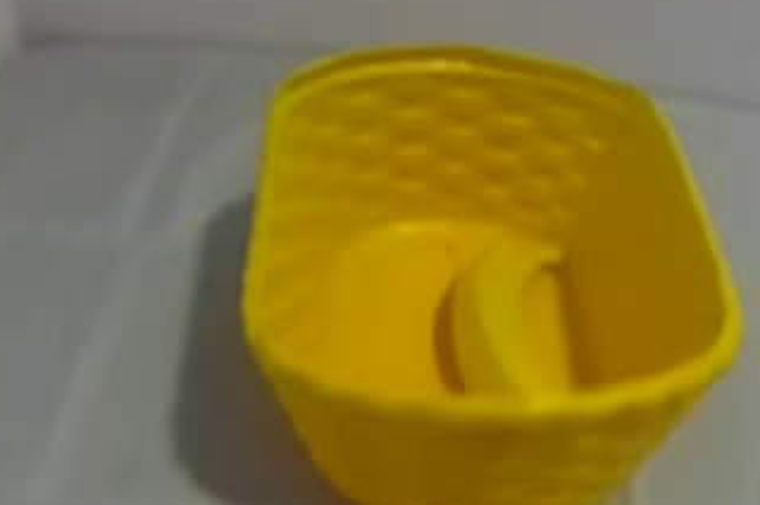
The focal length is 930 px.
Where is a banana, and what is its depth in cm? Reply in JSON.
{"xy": [513, 327], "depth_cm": 48.4}
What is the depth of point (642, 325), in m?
0.422
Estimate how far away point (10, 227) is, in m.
0.557
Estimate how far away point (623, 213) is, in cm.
44.8
